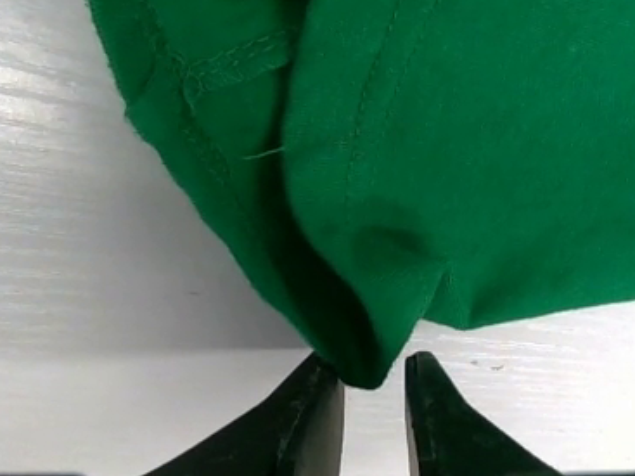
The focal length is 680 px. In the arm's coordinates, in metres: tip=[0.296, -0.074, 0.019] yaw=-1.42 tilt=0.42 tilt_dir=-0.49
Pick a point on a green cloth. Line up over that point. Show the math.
Green cloth: pixel (452, 92)
Going straight down, the gripper lands at: (374, 358)
Error right in the picture: about 0.016 m
Error up in the picture: about 0.058 m
Picture right, in the arm's axes = (cos(yaw), sin(yaw)) = (cos(-1.42), sin(-1.42)) = (0.150, -0.989)
Picture up, in the arm's axes = (-sin(yaw), cos(yaw)) = (0.989, 0.150)
Move = error right * picture right + error up * picture up = 0.016 * (0.150, -0.989) + 0.058 * (0.989, 0.150) = (0.060, -0.007) m
Goal = tip + move = (0.296, -0.074) + (0.060, -0.007) = (0.356, -0.081) m
Distance to move = sqrt(0.060^2 + (-0.007)^2) = 0.060 m
Already lined up (within 0.02 m)? 0.060 >= 0.02, so no
